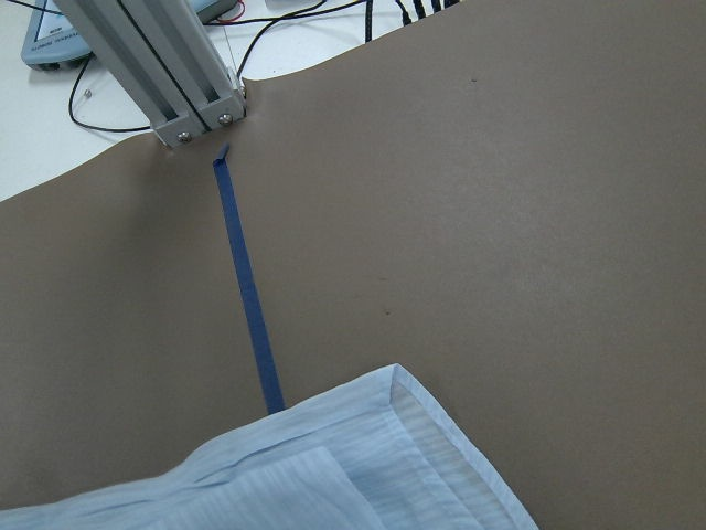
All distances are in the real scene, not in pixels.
Based on this photo, what's the distance between the spot at (x=157, y=475) and the spot at (x=215, y=329)? Answer: 8.4 centimetres.
Based on this photo, what's the distance between the spot at (x=419, y=351) and the spot at (x=420, y=40)? Answer: 23.9 centimetres.
Based on this photo, what's the distance between the spot at (x=138, y=167) and the spot at (x=263, y=209)? Answer: 11.9 centimetres.
How much depth separates the spot at (x=157, y=475) from the spot at (x=554, y=45)? Answer: 7.4 centimetres.
For the spot at (x=420, y=40) and the spot at (x=215, y=329), how much farther from the camera is the first? Answer: 7.4 centimetres.
